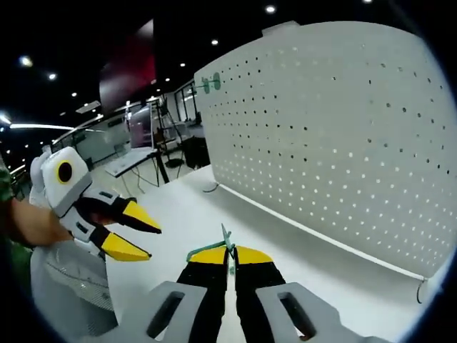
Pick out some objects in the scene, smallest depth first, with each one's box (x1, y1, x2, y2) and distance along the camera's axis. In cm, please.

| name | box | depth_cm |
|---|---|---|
| white desk | [104, 147, 157, 178] | 59.6 |
| computer monitor | [128, 103, 154, 149] | 70.5 |
| black tripod | [158, 99, 184, 169] | 268.1 |

